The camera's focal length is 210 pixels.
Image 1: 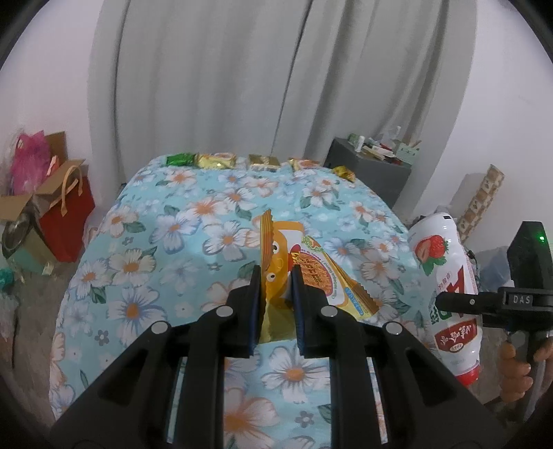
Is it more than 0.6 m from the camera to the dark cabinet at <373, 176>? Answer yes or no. yes
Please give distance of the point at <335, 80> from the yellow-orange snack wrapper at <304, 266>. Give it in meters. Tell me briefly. The distance is about 1.185 m.
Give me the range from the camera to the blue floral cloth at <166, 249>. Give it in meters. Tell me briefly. It's about 0.239 m away.
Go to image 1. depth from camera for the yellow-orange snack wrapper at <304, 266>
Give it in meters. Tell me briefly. 0.127 m from the camera.
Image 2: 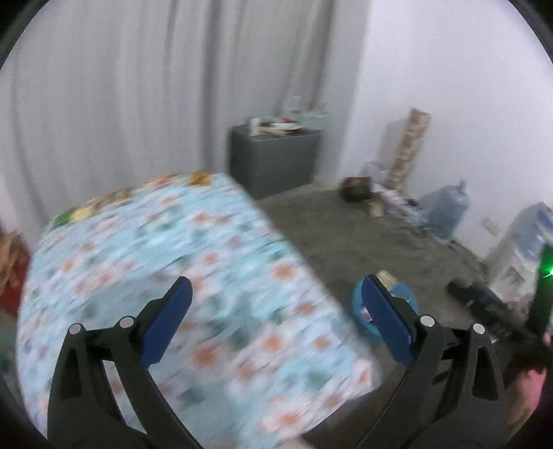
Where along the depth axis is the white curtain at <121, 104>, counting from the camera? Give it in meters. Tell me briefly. 0.685 m or so.
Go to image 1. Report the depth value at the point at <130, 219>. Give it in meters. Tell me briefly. I'd say 0.258 m.
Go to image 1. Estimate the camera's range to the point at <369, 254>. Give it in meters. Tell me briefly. Looks like 0.311 m.
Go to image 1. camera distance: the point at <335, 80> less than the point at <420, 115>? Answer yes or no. yes
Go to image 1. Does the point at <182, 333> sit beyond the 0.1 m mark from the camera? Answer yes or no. no
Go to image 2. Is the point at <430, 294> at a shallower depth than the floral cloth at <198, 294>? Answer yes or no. no
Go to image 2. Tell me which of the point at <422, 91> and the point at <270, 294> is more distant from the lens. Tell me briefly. The point at <422, 91> is deeper.
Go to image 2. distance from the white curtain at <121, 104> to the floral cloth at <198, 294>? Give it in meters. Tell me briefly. That's roughly 0.991 m.
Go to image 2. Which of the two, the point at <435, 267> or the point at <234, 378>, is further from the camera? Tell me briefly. Probably the point at <435, 267>.
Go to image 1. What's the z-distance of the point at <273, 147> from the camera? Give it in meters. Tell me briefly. It's roughly 1.162 m from the lens.
